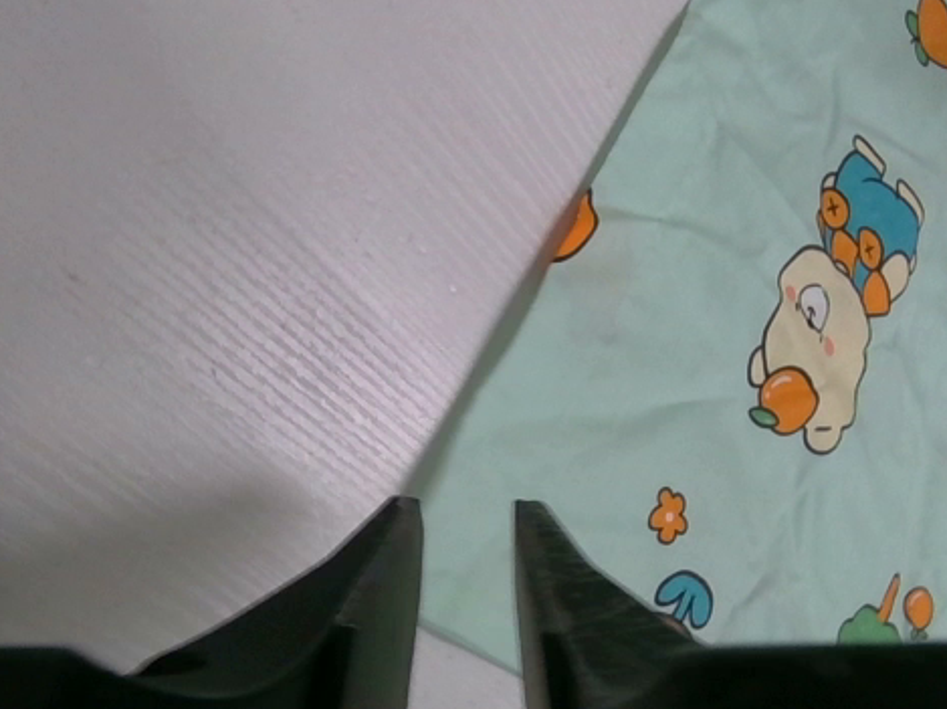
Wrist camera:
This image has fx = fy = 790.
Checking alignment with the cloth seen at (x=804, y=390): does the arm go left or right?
Right.

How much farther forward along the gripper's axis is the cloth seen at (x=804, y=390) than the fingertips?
10.3 cm.

